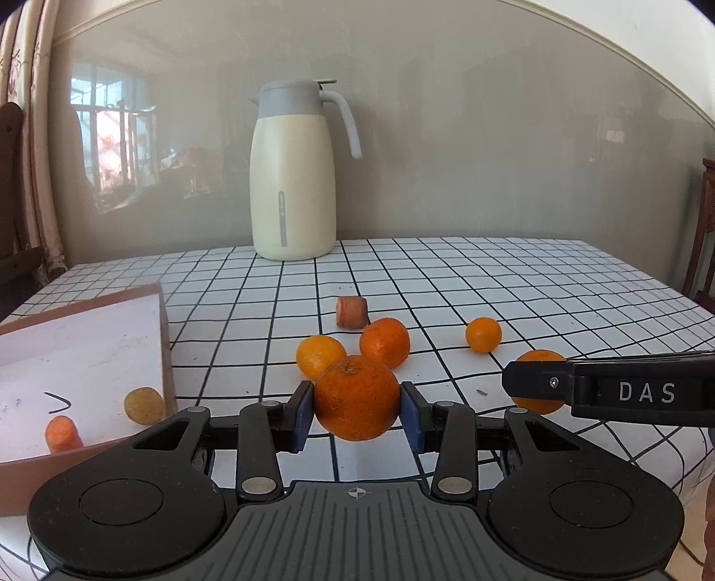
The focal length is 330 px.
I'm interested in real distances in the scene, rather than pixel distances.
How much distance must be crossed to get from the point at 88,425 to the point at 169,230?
0.479 m

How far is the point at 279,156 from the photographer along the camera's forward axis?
41.7 cm

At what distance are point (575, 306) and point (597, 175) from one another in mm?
525

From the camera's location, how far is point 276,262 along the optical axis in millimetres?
480

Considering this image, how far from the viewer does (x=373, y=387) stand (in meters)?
0.133

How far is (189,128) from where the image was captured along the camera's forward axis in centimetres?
48.4

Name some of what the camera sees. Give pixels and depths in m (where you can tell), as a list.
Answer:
- carrot stub [352,312]: 0.294 m
- shallow brown-walled box [164,340]
- cream jug [293,179]: 0.430 m

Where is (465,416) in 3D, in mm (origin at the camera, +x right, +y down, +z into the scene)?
(32, 32, 92)

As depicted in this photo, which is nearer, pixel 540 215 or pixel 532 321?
pixel 532 321

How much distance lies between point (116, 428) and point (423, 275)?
381 millimetres

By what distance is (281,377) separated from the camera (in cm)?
24.4

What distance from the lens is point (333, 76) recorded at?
0.483 meters

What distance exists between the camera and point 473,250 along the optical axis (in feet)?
1.771

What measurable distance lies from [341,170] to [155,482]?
578 millimetres

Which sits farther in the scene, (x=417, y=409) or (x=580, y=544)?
(x=417, y=409)

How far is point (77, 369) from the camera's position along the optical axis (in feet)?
0.734

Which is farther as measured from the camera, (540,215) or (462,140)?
(540,215)

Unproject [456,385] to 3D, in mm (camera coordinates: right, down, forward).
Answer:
(72, 56, 234)
